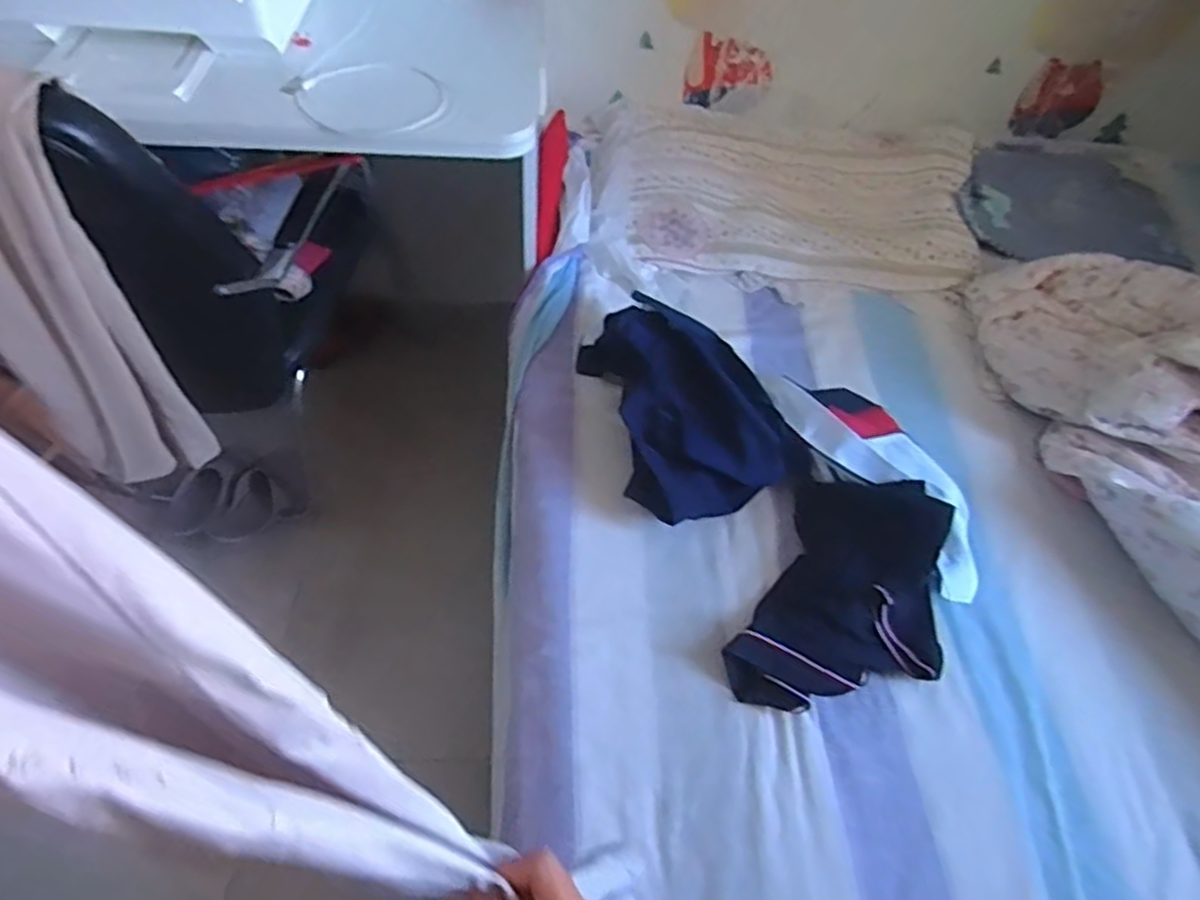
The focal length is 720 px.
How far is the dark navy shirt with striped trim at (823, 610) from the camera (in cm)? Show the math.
Edges: (722, 652), (941, 652)
True size ≈ 27.8 cm
Size in the image = 941 − 722 = 219 px
Distance from the camera = focal length × true size ÷ size in the image = 720 × 27.8 ÷ 219 = 91.4 cm
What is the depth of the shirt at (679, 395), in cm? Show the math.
Edges: (605, 316), (740, 509)
True size ≈ 35.0 cm
Size in the image = √((740 − 605)² + (509 − 316)²) = 236 px
Distance from the camera = focal length × true size ÷ size in the image = 720 × 35.0 ÷ 236 = 106.8 cm
